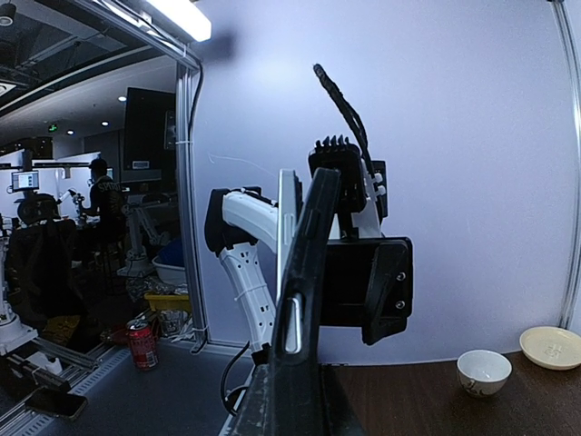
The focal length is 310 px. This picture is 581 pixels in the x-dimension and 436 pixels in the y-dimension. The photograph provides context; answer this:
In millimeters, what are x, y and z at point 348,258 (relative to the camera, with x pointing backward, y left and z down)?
(-226, -39, 32)

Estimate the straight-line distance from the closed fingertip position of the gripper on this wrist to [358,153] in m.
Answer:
0.16

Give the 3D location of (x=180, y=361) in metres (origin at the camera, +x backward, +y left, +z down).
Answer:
(-0.663, 0.282, 0.358)

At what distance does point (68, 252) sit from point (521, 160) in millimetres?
2196

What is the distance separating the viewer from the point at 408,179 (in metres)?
0.64

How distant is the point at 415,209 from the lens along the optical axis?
64.5 centimetres

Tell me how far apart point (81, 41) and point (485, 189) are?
15.135 feet

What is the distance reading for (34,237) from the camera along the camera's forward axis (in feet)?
4.27

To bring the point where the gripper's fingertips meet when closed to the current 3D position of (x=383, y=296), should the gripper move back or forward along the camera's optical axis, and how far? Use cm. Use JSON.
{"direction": "forward", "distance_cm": 7.7}

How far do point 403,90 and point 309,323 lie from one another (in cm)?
65.7

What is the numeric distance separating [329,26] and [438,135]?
0.35m

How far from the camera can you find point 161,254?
0.97 meters

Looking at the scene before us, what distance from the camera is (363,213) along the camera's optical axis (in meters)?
0.29

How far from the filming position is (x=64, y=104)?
3533 mm

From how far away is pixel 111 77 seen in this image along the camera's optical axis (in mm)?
3348

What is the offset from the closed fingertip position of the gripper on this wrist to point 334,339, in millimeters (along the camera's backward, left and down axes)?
(-611, -94, 244)

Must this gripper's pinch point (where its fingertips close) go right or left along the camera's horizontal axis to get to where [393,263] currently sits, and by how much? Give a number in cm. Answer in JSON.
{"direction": "right", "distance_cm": 6.1}

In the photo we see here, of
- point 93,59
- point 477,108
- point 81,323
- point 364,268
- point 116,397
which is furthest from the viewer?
point 93,59

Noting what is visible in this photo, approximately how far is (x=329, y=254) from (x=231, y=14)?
0.69 m

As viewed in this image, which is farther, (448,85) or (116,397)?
(448,85)

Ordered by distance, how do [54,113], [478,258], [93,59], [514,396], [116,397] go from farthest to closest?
[54,113]
[93,59]
[478,258]
[116,397]
[514,396]

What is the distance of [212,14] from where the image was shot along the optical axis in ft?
2.12

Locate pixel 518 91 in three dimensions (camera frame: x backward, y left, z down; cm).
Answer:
(-56.3, -53.7, -29.9)

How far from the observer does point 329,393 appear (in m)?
0.07

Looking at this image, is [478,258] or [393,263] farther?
[478,258]

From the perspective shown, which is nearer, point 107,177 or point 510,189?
point 510,189

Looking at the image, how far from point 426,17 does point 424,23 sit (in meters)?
0.02
